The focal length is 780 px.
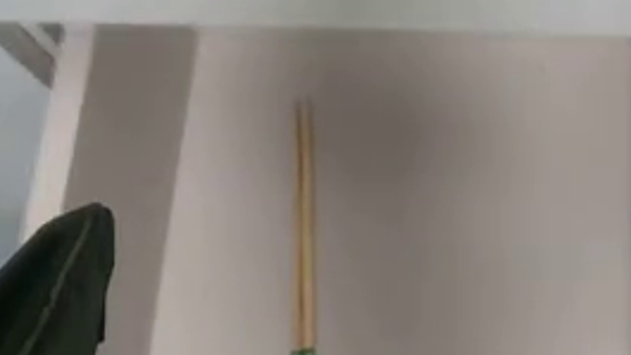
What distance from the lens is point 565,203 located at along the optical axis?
1.648 ft

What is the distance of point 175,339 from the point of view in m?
0.50

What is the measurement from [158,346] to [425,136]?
0.22 metres

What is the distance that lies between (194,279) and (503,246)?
204mm

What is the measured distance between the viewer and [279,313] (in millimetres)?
509

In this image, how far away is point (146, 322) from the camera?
0.48 m

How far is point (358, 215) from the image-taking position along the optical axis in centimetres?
52.1

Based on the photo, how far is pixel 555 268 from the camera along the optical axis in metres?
0.49

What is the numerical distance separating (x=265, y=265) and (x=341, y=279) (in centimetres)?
5.2

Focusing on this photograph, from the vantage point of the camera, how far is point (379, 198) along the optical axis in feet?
1.72

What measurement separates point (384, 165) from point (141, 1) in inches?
10.52

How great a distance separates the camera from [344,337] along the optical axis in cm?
50.1

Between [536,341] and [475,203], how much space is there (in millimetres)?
99

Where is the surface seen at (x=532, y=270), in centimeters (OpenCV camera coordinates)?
(14.3, 6.1, 49.6)

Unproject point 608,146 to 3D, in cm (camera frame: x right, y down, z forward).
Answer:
(19.4, -2.0, 50.2)

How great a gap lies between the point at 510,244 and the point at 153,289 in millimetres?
233

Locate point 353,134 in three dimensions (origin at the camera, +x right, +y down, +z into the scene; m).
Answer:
(0.027, -0.028, 0.531)

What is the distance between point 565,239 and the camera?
49.7cm
